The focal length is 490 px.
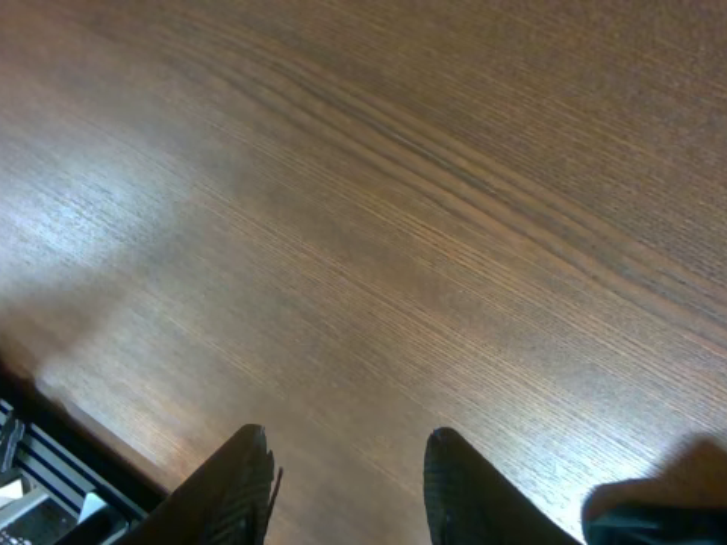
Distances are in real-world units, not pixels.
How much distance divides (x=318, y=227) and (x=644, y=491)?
24.5cm

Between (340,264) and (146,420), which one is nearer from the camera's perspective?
(340,264)

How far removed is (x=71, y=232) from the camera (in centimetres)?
38.5

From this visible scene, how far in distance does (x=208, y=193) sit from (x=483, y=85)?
0.192 meters

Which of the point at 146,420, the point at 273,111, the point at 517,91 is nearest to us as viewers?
the point at 517,91

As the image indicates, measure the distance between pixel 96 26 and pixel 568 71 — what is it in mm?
319

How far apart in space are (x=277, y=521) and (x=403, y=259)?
227 mm

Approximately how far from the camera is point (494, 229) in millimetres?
283

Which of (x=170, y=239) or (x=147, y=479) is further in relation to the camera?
(x=147, y=479)

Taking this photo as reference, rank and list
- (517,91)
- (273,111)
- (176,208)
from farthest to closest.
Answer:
(176,208), (273,111), (517,91)

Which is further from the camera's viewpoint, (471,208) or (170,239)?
(170,239)

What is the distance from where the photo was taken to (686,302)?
0.259 m

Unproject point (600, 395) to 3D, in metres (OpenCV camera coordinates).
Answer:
(0.134, 0.070, 0.281)

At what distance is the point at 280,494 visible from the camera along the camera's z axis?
0.365 metres

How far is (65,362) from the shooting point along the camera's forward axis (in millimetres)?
414

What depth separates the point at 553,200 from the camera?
0.887 ft

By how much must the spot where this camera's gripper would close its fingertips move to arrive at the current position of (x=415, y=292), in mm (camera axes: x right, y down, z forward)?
(36, -22, 210)

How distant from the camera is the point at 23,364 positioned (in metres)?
0.432

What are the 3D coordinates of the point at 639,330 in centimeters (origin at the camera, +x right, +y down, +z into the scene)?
(14.9, 3.1, 26.9)

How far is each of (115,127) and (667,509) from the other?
0.432 metres

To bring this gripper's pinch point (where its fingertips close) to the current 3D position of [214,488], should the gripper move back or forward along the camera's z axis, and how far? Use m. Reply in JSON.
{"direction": "back", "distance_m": 0.029}

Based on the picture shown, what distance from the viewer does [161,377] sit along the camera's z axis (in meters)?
0.382

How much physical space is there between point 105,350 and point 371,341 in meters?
0.232

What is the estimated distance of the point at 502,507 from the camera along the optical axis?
6.3cm

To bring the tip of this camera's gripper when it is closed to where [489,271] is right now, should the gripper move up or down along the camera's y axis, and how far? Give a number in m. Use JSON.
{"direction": "up", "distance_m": 0.035}

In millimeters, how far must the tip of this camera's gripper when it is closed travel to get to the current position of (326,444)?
265

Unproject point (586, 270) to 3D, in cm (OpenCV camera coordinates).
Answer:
(12.2, -0.1, 27.2)
